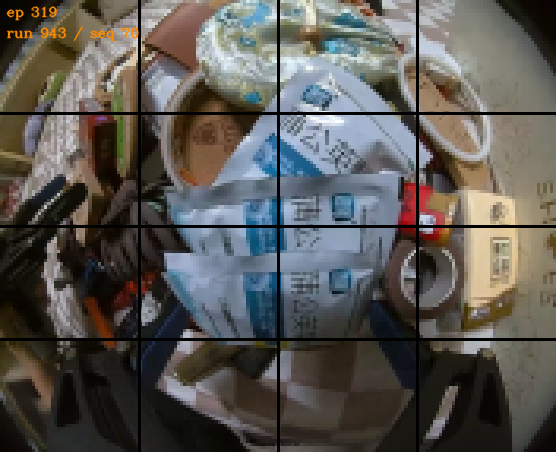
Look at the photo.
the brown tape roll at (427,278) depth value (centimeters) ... 9.2
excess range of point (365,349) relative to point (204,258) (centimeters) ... 2.5
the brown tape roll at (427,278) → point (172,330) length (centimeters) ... 12.8
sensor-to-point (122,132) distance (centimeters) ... 10.9
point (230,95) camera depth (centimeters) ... 7.1
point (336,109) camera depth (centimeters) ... 6.5
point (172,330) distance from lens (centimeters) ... 8.1
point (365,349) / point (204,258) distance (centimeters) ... 9.7
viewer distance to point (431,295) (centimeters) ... 8.2
